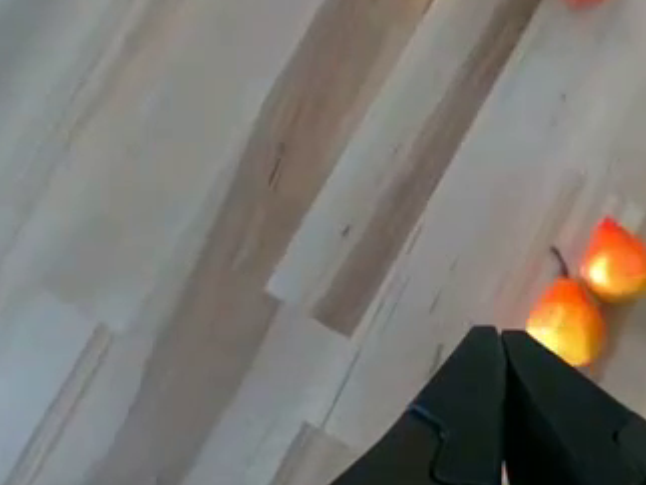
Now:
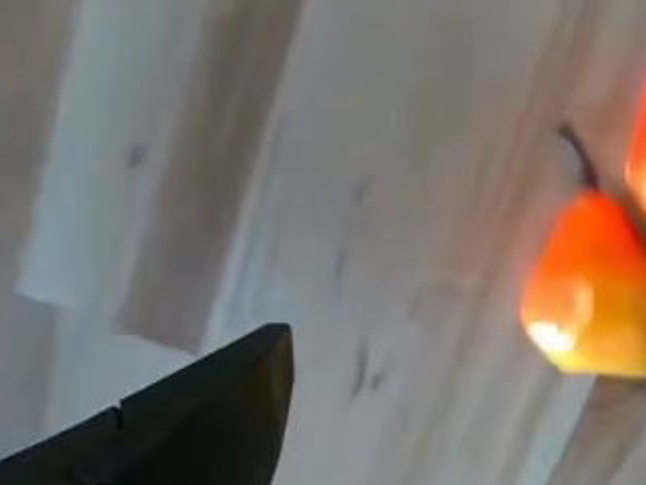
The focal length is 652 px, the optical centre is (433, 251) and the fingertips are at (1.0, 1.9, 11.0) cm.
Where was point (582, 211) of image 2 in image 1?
[561, 285]
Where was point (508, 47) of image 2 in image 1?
[532, 209]
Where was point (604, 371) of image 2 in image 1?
[567, 350]
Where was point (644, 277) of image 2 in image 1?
[588, 310]
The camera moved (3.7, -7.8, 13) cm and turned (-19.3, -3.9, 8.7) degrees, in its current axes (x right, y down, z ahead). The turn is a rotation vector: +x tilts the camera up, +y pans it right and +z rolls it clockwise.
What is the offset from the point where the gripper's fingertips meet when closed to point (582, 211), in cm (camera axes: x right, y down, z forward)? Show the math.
Same point in image 1: (561, 285)
Lens distortion: small
With the camera's turn undone = (561, 285) rotated by (19.3, 3.9, -8.7) degrees = (602, 34)
Disparity in y = 34 − 211 = -177 px
Pixels from centre = 34 − 251 = -217 px
Depth = (focal length × move down − pixels from centre × move ahead) ÷ disparity = (652 × (-7.8) − (-217) × 13) ÷ (-177) = (-5085.6 − (-2821)) ÷ (-177) = -2264.6 ÷ (-177) = 12.8 cm
Right of the camera = (x − centre x) × depth ÷ focal length = (582 − 433) × 12.8 ÷ 652 = 2.9 cm
Down from the camera = (y − centre y) × depth ÷ focal length = (211 − 251) × 12.8 ÷ 652 = -0.8 cm
From the fingertips = (right, down, depth) − fingertips = (2.9, -0.8, 12.8) − (1.0, 1.9, 11.0) = (1.9, -2.7, 1.8) cm
Is that point where the fingertips would close? no
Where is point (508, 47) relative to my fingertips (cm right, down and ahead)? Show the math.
Same point in image 1: (532, 209)
Lens distortion: small
With the camera's turn undone = (532, 209) rotated by (19.3, 3.9, -8.7) degrees = (563, -47)
Disparity in y = -47 − 47 = -94 px
Pixels from centre = -47 − 251 = -298 px
Depth = (focal length × move down − pixels from centre × move ahead) ÷ disparity = (652 × (-7.8) − (-298) × 13) ÷ (-94) = (-5085.6 − (-3874)) ÷ (-94) = -1211.6 ÷ (-94) = 12.9 cm
Right of the camera = (x − centre x) × depth ÷ focal length = (508 − 433) × 12.9 ÷ 652 = 1.5 cm
Down from the camera = (y − centre y) × depth ÷ focal length = (47 − 251) × 12.9 ÷ 652 = -4.0 cm
From the fingertips = (right, down, depth) − fingertips = (1.5, -4.0, 12.9) − (1.0, 1.9, 11.0) = (0.5, -5.9, 1.9) cm
Is that point where the fingertips would close? no
